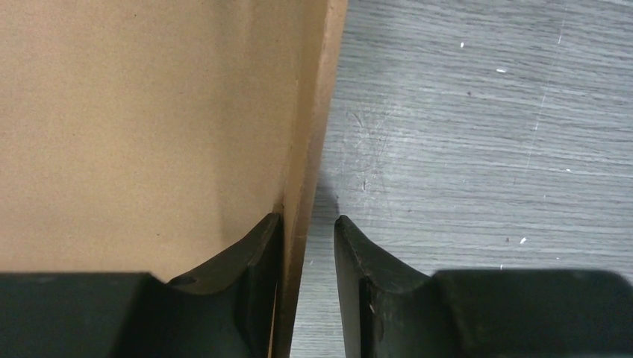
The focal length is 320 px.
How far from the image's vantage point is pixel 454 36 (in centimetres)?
13.1

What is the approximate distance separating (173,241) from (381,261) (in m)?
0.103

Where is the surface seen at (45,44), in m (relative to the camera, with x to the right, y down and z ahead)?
(-0.099, -0.052, 0.119)

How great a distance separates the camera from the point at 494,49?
134 mm

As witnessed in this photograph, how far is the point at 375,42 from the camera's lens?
0.425 feet

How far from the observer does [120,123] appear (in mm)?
131

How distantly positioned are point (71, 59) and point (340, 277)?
13.1cm

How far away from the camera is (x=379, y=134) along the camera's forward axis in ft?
0.469

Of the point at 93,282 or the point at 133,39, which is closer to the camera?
the point at 93,282

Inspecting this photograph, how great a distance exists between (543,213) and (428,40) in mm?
109

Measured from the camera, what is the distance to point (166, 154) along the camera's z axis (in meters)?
0.136

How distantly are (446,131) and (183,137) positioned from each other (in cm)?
11.5

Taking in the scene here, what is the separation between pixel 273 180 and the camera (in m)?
0.143

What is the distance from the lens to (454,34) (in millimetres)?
131

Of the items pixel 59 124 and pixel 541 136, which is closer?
pixel 59 124

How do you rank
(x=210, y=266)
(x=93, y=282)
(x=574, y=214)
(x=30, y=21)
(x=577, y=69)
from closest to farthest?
(x=93, y=282)
(x=210, y=266)
(x=30, y=21)
(x=577, y=69)
(x=574, y=214)

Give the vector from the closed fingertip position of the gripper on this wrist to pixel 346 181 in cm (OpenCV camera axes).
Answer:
(1.9, -1.9, 0.0)

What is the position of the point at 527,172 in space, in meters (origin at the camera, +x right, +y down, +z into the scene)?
(0.105, -0.005, 0.156)

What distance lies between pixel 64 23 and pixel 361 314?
0.142m

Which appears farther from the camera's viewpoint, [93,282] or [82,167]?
[82,167]

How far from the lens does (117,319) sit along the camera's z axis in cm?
3.1

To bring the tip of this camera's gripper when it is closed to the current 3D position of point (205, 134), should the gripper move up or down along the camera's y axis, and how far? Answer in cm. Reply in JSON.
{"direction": "up", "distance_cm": 3.8}

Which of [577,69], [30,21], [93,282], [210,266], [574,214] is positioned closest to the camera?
[93,282]

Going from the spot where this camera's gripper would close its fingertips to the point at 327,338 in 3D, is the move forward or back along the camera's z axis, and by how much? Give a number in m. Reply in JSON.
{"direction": "forward", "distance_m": 0.034}

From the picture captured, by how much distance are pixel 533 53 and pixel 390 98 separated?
2.51 inches

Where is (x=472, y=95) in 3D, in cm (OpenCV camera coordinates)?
(7.0, -3.9, 14.0)

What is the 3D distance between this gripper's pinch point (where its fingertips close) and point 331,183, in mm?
22
